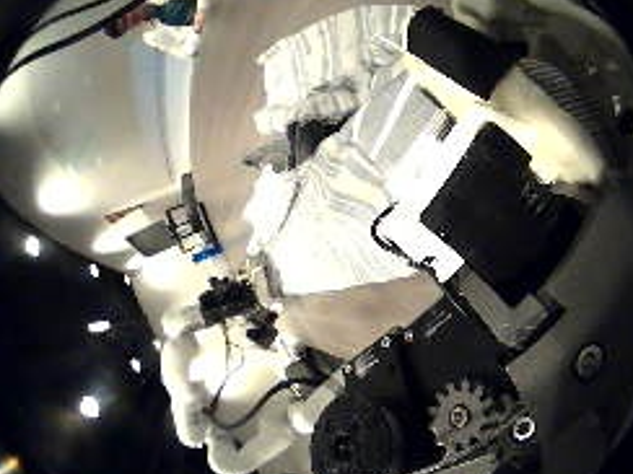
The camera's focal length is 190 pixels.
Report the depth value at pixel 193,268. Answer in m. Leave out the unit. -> 4.717
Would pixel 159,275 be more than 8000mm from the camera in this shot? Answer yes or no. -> No.
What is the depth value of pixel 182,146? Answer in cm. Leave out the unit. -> 198.9
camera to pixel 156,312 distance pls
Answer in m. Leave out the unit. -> 3.888
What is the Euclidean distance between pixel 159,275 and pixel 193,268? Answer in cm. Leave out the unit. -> 93.9
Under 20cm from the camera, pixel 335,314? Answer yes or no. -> No.
